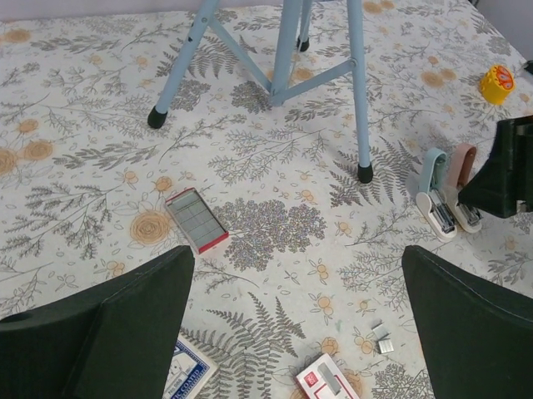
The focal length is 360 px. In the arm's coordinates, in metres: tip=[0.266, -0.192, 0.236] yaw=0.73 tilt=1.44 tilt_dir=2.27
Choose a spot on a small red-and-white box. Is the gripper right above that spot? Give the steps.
Small red-and-white box: at (325, 384)
Going straight down, the gripper lands at: (256, 347)
Gap right in the picture ≈ 0.062 m
Gap up in the picture ≈ -0.031 m
Picture right, in the arm's axes = (cos(yaw), sin(yaw)) = (cos(0.73), sin(0.73)) = (0.745, 0.667)
Picture up, in the arm's axes = (-sin(yaw), cos(yaw)) = (-0.667, 0.745)
Move = gap right × picture right + gap up × picture up = 0.062 × (0.745, 0.667) + (-0.031) × (-0.667, 0.745) = (0.067, 0.018) m
Goal = tip + move = (0.266, -0.192) + (0.067, 0.018) = (0.333, -0.174) m
Length of the move = √(0.067² + 0.018²) = 0.069 m
Lined up (within 0.02 m)? 0.069 ≥ 0.02, so no
